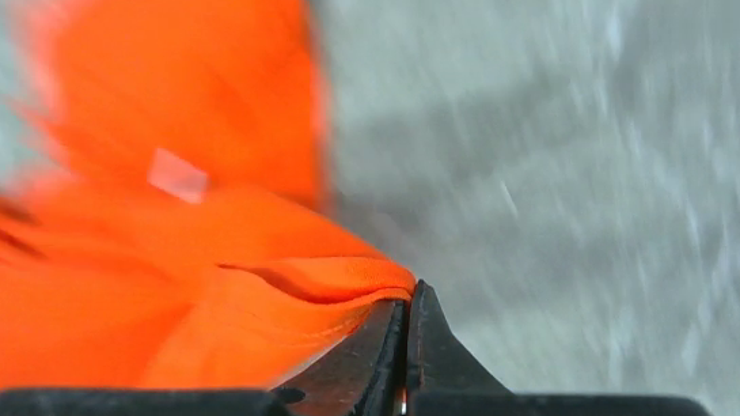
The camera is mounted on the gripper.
Estimate the small white tag's real width, not how big it looks in the image. I need it in mm.
Answer: 27
From this vantage point, how far off is the small white tag (mm)?
Answer: 394
